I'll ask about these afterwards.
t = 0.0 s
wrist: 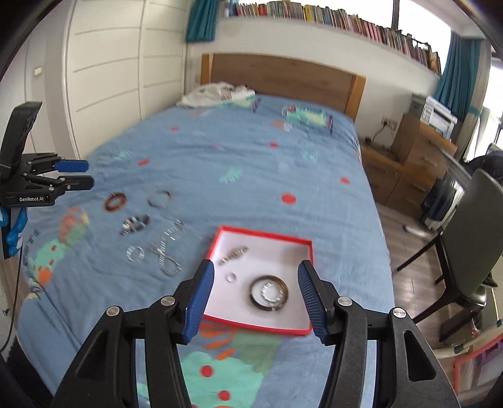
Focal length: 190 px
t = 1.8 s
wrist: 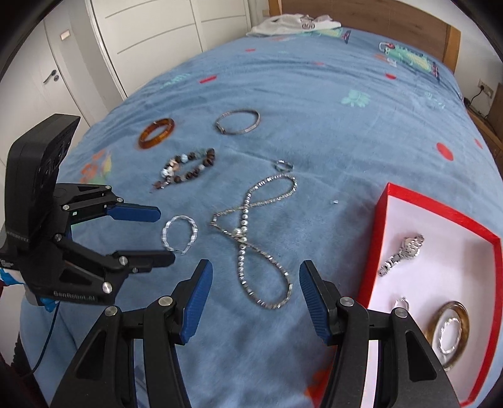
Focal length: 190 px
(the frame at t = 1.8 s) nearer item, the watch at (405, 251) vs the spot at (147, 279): The watch at (405, 251)
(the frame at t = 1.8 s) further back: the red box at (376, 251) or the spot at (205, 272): The red box at (376, 251)
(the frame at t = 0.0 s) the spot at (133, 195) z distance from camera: 19.8 in
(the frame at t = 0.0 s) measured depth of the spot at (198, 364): 9.3 in
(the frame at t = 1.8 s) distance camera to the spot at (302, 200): 7.2 in
